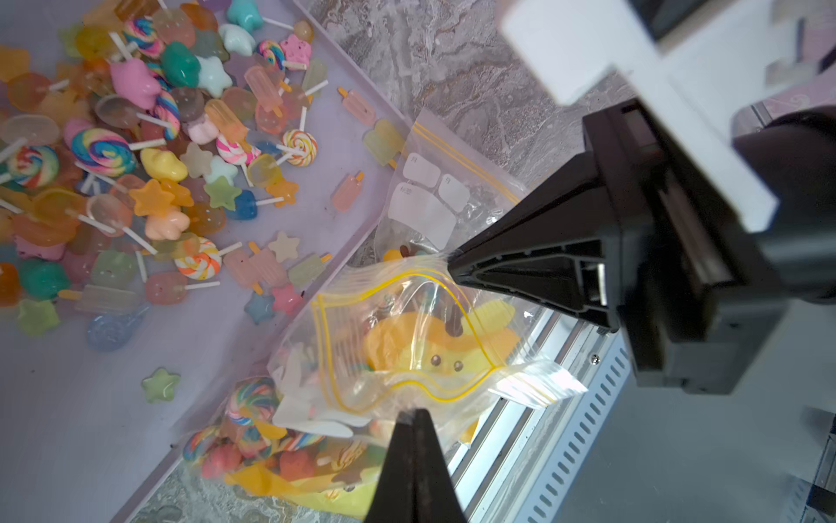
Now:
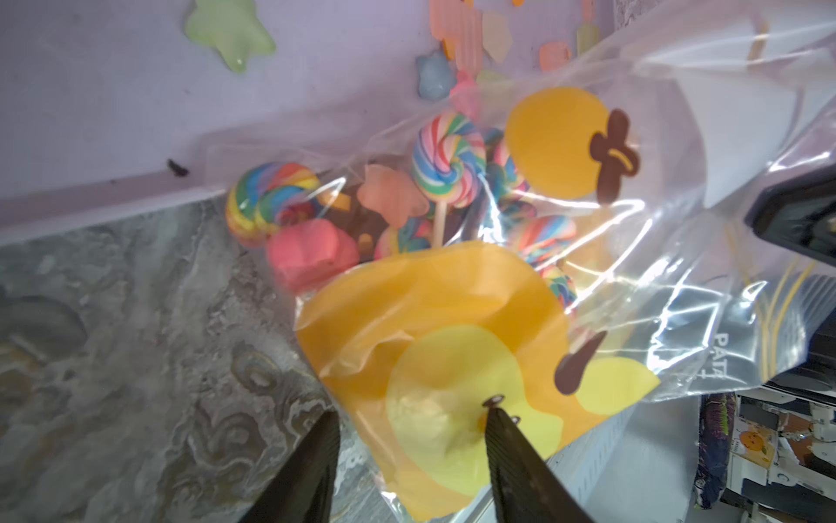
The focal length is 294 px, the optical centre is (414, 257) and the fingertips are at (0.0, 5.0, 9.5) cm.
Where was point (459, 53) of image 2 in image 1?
[267, 281]
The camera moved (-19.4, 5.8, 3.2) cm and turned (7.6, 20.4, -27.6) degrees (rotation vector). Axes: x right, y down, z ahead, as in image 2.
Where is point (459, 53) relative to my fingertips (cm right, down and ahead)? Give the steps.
Same point in image 1: (267, 281)
Lens distortion: small
Corrected for the turn = (267, 281) rotated by (-7.6, -20.4, 27.6) degrees = (100, 209)
Disparity in x = 100 - 459 = -359 px
Pixels from centre = 100 - 414 = -314 px
Depth = (focal length × move right - pixels from centre × move ahead) / disparity = (294 × (-19.4) - (-314) × 3.2) / (-359) = (-5703.6 - (-1004.8)) / (-359) = -4698.8 / (-359) = 13.1 cm
Right of the camera ≈ 2.0 cm
Down from the camera ≈ -8.5 cm
From the fingertips = (right, down, depth) - fingertips = (2.0, -8.5, 13.1) - (0.0, 5.0, 9.5) = (2.0, -13.5, 3.6) cm
Between the fingers? no
